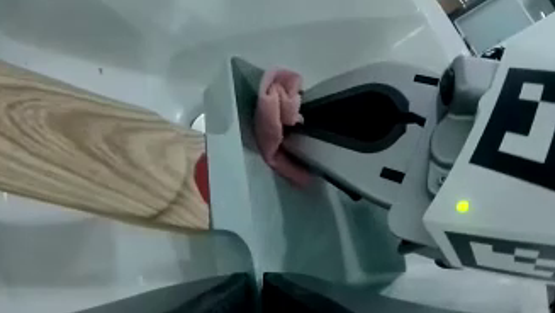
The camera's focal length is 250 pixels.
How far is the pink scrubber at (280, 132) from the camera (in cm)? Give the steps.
Physical size: about 7.5 cm
Edge pixels: (274, 71), (285, 177)
Apparent size = sqrt((285 - 274)^2 + (177 - 71)^2) = 107 px
Depth = focal length * physical size / apparent size = 250 * 7.5 / 107 = 17.5 cm
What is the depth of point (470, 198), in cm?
7.3
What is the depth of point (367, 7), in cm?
21.4
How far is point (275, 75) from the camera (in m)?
0.167
